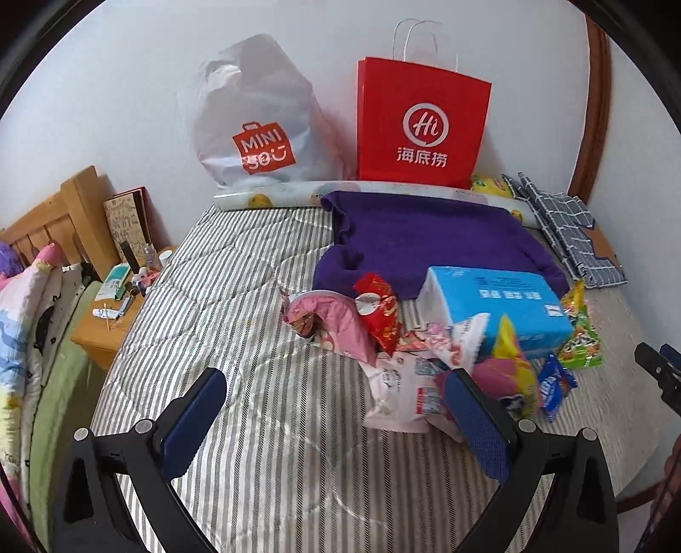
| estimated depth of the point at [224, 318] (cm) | 26.0 |
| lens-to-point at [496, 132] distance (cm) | 45.3 |
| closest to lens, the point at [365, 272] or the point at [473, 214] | point at [365, 272] |
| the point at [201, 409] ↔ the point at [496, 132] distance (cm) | 72.2 |
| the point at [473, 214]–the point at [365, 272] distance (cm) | 29.4 |
